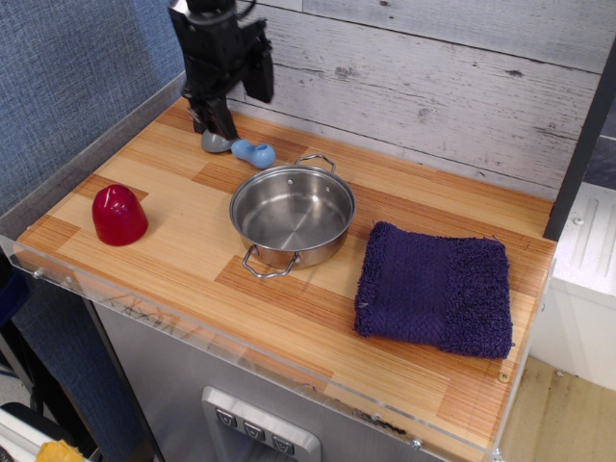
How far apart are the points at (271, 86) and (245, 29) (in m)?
0.05
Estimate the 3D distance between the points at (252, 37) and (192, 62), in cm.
5.4
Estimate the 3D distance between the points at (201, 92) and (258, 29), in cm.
7.5
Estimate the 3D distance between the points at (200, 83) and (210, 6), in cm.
5.9
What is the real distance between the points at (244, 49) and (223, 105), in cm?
4.8
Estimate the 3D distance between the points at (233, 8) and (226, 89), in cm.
7.1
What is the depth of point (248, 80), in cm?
52.3
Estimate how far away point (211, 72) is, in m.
0.46
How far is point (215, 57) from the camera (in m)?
0.46
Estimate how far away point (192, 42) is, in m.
0.46
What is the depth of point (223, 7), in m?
0.42
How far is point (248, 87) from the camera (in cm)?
53.1
